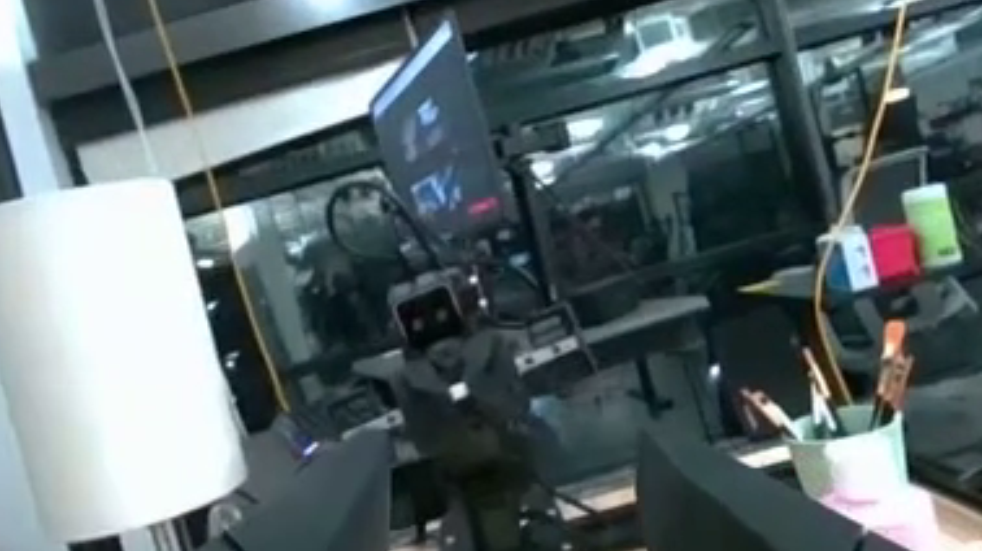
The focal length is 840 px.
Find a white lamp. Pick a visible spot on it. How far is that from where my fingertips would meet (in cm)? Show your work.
Where the fingertips would meet: at (529, 456), depth ≈ 10.9 cm
White lamp: at (81, 263), depth ≈ 59.7 cm
Forward = object depth - fingertip depth = 59.7 - 10.9 = 48.8 cm
Right of the fingertips ≈ -27.2 cm
Down from the fingertips ≈ -5.4 cm
Distance = √(forward² + right² + down²) = √(48.8² + (-27.2)² + (-5.4)²) = 56.1 cm
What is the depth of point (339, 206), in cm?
378.3
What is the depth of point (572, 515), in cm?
83.6
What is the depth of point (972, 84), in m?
3.784
